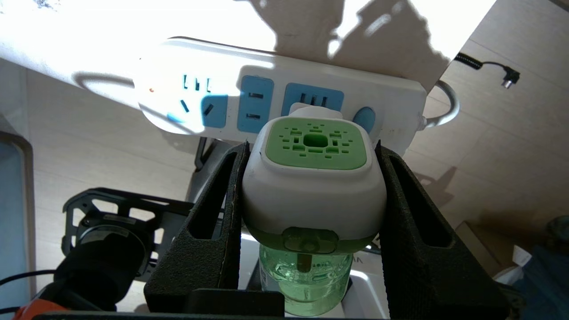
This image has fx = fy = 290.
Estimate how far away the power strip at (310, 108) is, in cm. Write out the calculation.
Real size: about 19.2 cm
Edges: (134, 77), (417, 127)
Apparent size = sqrt((417 - 134)^2 + (127 - 77)^2) = 287 px
Distance = focal length * real size / apparent size = 290 * 19.2 / 287 = 19.4 cm
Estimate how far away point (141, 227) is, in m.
0.411
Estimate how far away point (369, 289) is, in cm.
43.3
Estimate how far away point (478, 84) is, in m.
0.940
